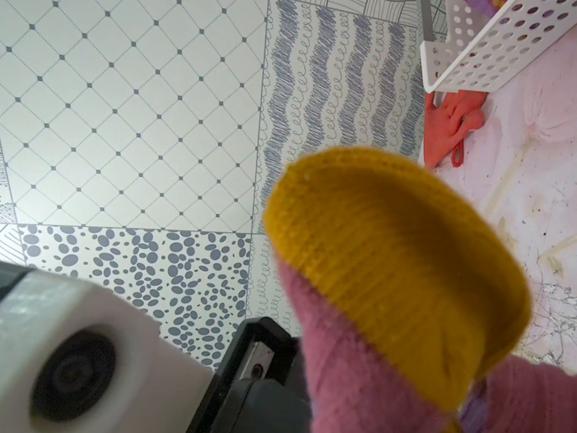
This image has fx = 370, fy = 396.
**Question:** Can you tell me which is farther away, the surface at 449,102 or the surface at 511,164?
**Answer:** the surface at 449,102

